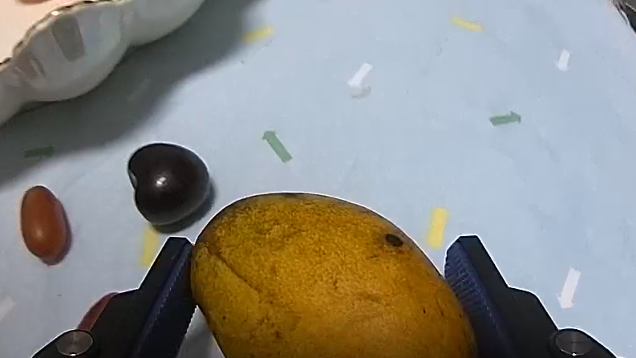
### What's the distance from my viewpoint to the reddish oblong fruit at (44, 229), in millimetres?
It's roughly 146 mm from the lens.

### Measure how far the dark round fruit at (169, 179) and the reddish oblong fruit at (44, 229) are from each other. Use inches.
That's roughly 2 in.

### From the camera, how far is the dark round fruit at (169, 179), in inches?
I'd say 6 in.

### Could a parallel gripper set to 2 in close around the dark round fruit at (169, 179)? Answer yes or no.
Yes.

